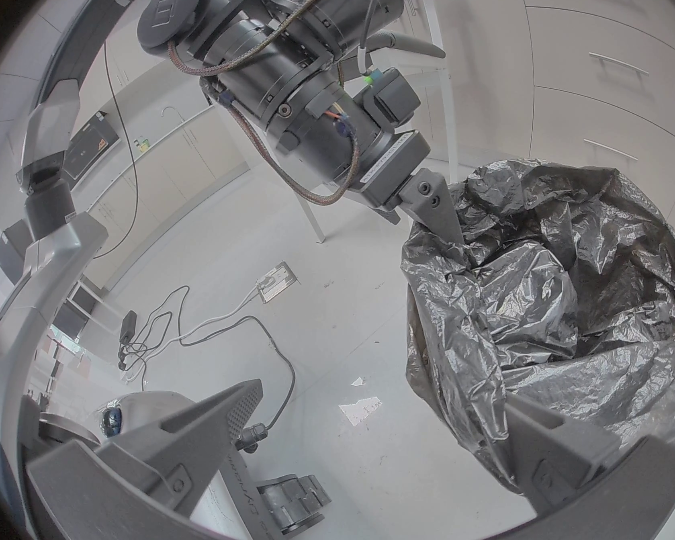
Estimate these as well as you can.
Which is the more faraway one, the surface at column 268, row 460 or the surface at column 307, row 320? the surface at column 307, row 320
What's the depth of the surface at column 485, row 142 in this frame? 52.1 centimeters
Depth of the surface at column 372, row 363 from the viewer? 35.7 centimeters
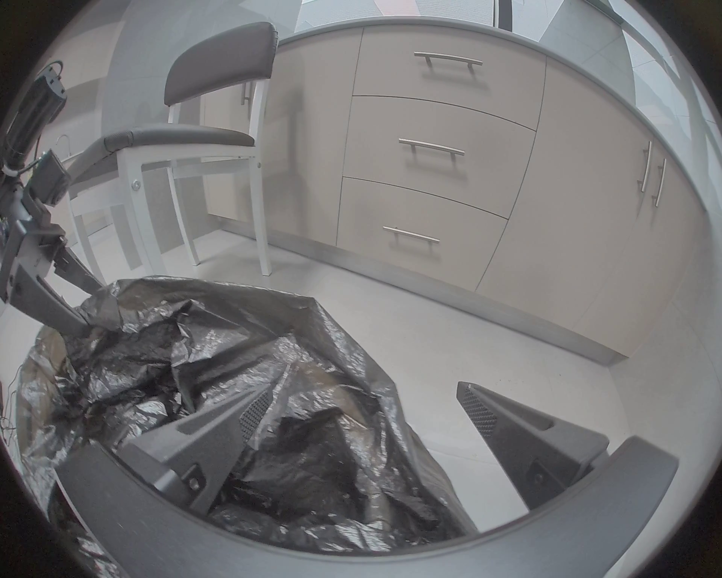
What's the depth of the surface at column 423, row 369 in this frame? 42.4 centimeters
Depth of the surface at column 428, row 242 from the viewer? 50.3 centimeters
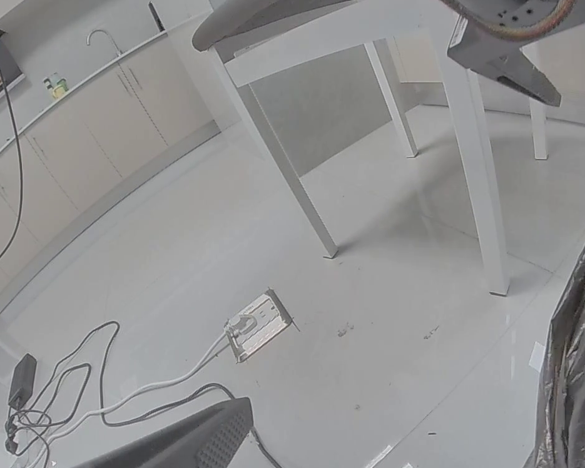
What's the depth of the surface at column 343, row 26 in this frame? 27.6 centimeters
Depth of the surface at column 566, row 137 from the viewer? 54.0 centimeters
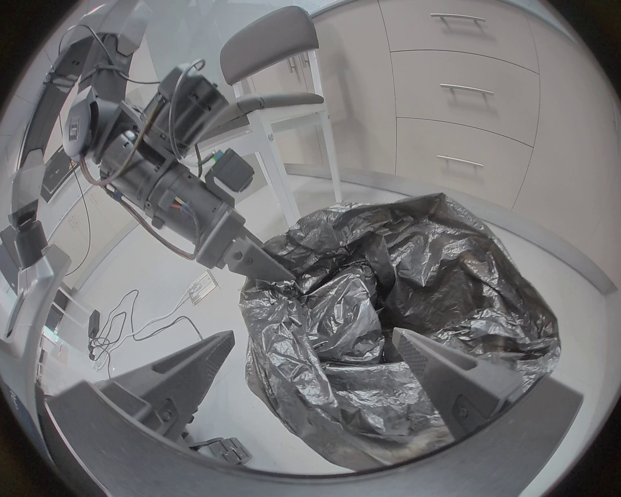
What's the depth of the surface at column 248, row 176 in this frame? 14.4 centimeters
Depth of the surface at column 218, row 216 from the viewer? 13.0 centimeters
